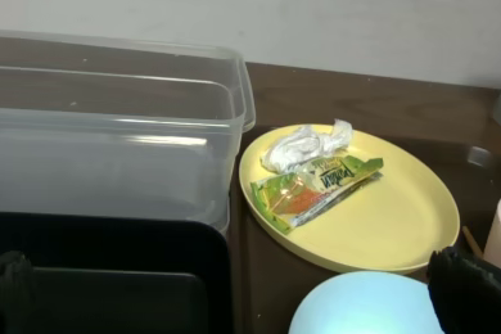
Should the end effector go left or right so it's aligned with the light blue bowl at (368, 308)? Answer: right
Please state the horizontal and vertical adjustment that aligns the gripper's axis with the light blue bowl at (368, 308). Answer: right by 8.4 cm / down by 13.8 cm
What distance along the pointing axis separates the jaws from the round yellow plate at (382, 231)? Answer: about 19.5 cm
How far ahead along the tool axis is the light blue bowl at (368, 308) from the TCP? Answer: about 10.5 cm
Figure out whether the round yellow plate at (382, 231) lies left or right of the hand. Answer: right
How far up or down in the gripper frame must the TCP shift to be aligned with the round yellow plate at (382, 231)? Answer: down by 15.6 cm
